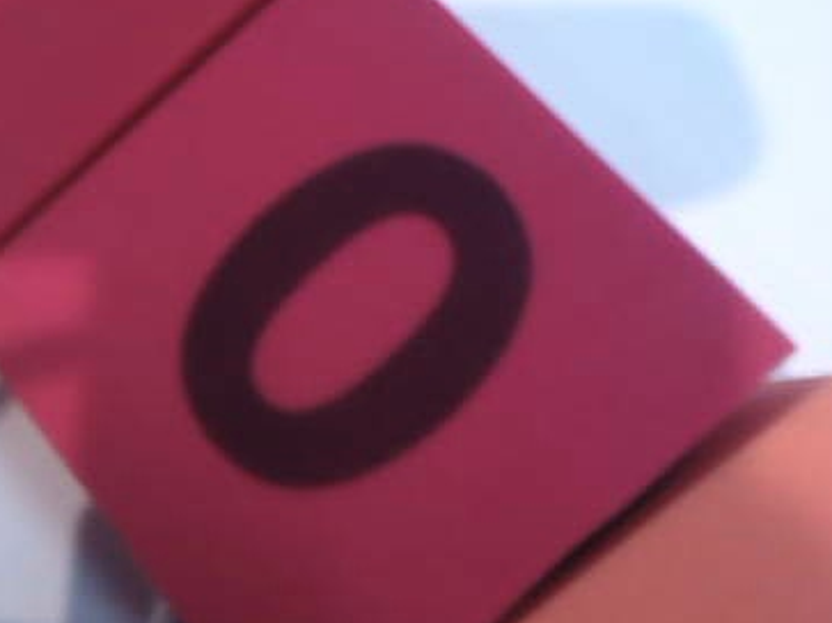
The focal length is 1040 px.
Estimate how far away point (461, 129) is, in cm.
8.4
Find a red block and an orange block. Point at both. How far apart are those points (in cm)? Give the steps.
Red block: pixel (354, 337), depth: about 8.3 cm
Orange block: pixel (796, 612), depth: about 7.2 cm
Offset across the image: about 3.4 cm
Depth offset = 8.3 - 7.2 = 1.1 cm
Straight-line distance = sqrt(offset across the image^2 + depth offset^2) = sqrt(3.4^2 + 1.1^2) = 3.6 cm
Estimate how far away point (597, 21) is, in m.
0.134
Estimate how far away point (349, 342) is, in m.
0.083
